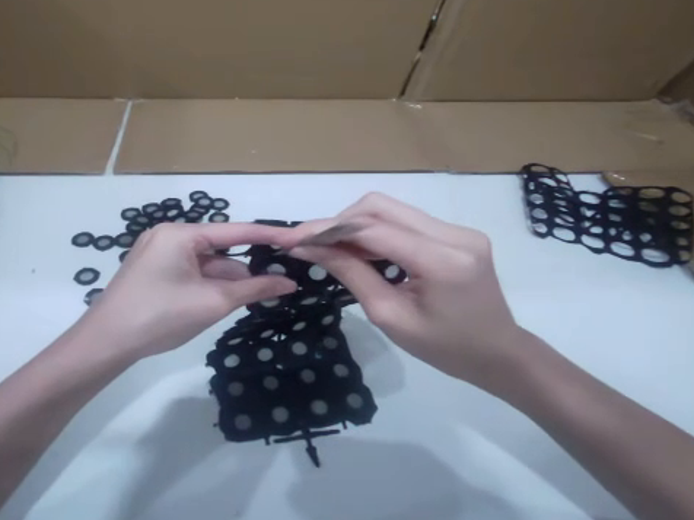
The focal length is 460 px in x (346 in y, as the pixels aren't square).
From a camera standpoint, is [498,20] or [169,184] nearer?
[169,184]

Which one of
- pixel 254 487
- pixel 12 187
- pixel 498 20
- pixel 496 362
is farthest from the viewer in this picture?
pixel 498 20

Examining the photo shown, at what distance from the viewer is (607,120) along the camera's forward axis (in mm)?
622

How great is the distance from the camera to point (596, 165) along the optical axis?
54.4 cm

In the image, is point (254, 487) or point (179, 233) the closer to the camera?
point (179, 233)

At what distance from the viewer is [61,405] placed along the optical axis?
0.633 feet

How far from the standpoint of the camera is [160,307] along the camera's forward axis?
19.9cm

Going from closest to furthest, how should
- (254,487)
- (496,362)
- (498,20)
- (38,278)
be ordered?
(496,362) → (254,487) → (38,278) → (498,20)

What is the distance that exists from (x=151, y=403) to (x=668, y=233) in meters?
0.471

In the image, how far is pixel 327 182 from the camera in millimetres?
461

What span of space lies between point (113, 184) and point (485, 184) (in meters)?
0.374

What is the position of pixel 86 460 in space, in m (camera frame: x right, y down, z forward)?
(-0.151, 0.152, 0.283)

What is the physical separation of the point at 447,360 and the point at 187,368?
0.624ft

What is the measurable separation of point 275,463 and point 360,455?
0.165ft

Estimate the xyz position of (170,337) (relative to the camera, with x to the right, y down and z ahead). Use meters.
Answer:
(-0.076, 0.044, 0.203)

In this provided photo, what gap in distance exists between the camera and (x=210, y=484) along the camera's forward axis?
29.4 cm

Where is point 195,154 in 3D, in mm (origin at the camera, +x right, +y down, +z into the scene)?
(-155, -143, 447)

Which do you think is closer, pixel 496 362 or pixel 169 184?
pixel 496 362

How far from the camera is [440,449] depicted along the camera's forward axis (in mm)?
336

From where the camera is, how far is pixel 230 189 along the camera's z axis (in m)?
0.429

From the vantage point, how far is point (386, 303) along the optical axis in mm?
202

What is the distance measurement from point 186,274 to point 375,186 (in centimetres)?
30.1

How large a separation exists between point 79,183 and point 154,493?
31.9 centimetres
